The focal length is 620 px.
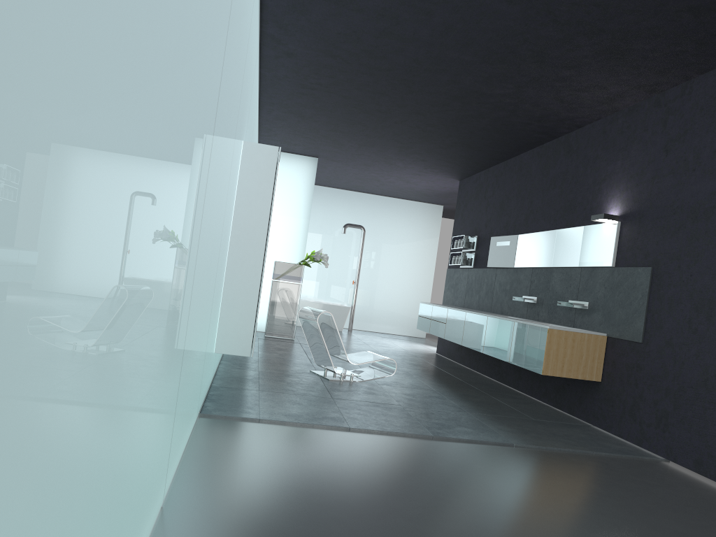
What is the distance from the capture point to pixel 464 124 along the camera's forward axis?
9075mm

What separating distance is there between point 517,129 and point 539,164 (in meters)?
0.94

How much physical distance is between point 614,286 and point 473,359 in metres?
4.42

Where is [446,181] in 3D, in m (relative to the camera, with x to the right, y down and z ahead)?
(1.96, -2.23, 13.76)

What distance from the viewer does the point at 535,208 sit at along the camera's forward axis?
9513 millimetres

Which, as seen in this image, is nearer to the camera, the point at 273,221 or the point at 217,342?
the point at 217,342

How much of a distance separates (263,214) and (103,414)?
5.08m

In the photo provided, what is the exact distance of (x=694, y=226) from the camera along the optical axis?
597 cm

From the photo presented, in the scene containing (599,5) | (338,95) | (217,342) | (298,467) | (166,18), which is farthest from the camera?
(338,95)

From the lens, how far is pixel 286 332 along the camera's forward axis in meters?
12.2

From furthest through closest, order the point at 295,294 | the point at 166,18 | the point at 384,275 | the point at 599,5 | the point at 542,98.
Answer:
the point at 384,275 → the point at 295,294 → the point at 542,98 → the point at 599,5 → the point at 166,18

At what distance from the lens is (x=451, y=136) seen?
9859 mm

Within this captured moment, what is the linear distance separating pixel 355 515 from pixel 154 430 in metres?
1.43

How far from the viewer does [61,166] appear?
96cm

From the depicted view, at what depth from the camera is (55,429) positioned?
1119 millimetres

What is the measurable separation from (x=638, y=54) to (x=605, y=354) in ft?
10.7

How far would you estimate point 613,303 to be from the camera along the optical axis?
23.3 feet

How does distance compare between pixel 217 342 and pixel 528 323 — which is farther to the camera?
pixel 528 323

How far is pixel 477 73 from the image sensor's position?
22.8 ft

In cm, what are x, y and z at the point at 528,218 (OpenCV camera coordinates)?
(268, -100, 975)

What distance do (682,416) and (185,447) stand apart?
447 centimetres

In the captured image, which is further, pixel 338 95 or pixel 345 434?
pixel 338 95

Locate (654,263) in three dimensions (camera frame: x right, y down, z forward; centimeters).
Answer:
(311, -19, 649)
